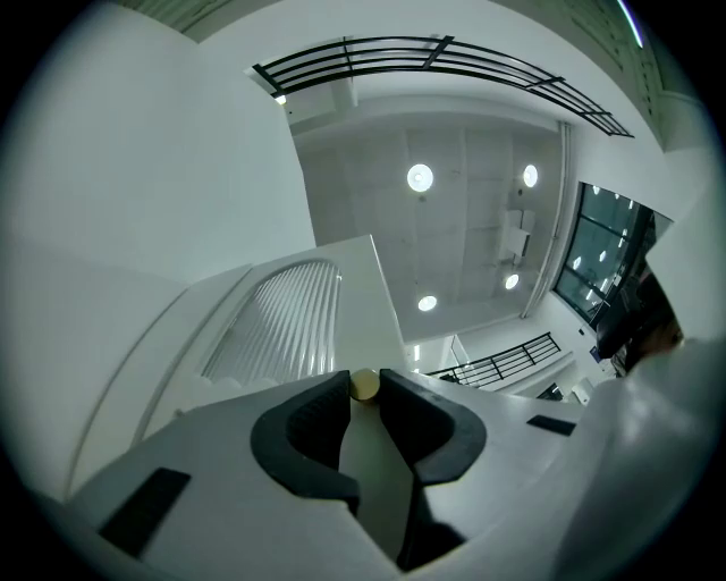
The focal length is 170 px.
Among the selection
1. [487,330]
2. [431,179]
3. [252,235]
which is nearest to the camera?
[252,235]

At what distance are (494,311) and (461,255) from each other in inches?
110.92

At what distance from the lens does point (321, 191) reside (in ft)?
13.967

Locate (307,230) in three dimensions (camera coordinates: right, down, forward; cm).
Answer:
(-58.6, -62.8, 175.7)

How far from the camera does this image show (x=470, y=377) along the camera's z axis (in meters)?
4.518

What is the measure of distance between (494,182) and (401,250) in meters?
3.612

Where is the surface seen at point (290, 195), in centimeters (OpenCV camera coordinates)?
(-66.6, -87.2, 142.3)

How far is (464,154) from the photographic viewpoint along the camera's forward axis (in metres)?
3.556

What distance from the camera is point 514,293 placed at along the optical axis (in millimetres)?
5698

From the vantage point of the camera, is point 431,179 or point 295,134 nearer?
point 295,134

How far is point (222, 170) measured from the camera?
0.589m

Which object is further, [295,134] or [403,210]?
[403,210]

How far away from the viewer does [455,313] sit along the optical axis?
621.5 centimetres

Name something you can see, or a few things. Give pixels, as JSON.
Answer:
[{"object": "brass knob", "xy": [363, 385]}]

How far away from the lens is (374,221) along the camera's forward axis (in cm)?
480.0

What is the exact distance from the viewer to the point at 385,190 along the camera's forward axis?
4.260m

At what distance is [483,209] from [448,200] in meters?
1.256

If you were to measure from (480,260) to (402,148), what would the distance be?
438.3 centimetres
